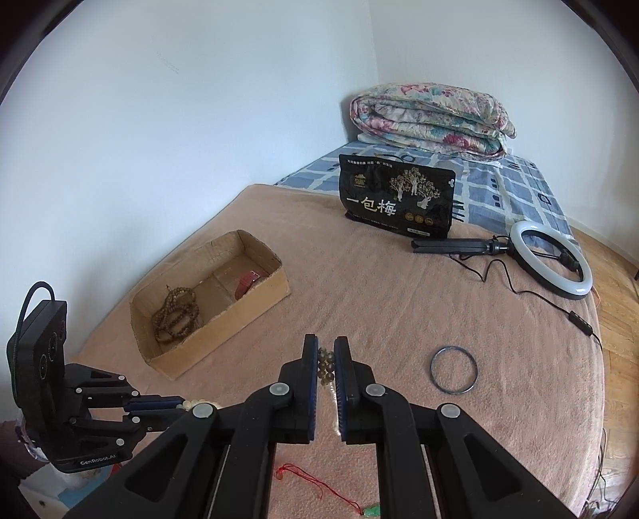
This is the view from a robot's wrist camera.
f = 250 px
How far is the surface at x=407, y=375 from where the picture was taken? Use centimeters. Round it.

28

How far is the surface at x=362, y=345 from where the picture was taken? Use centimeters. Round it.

32

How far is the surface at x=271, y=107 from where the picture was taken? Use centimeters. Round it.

66

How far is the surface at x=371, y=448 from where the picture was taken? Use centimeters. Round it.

22

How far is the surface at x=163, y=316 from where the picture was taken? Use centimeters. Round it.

38

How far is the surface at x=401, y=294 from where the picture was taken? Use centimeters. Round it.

37

